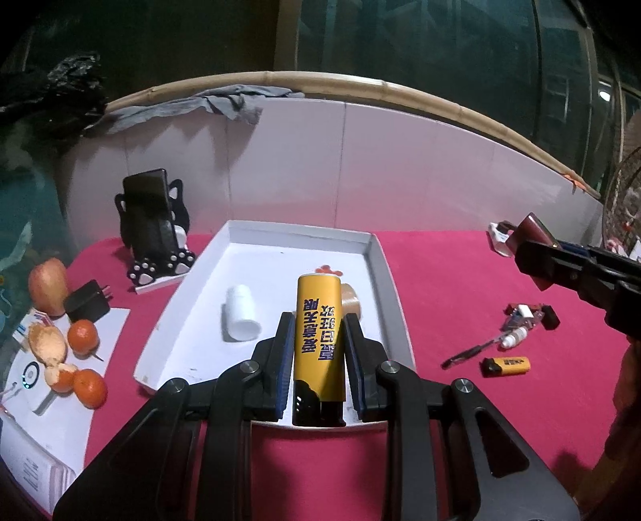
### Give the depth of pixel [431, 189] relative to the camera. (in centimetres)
47.2 cm

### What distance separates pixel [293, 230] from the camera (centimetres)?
40.6 cm

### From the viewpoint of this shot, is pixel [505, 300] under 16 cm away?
no

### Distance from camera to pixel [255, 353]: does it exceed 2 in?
yes

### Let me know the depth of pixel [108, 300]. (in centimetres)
26.2 cm

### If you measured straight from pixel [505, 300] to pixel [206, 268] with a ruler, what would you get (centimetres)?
48.7 cm

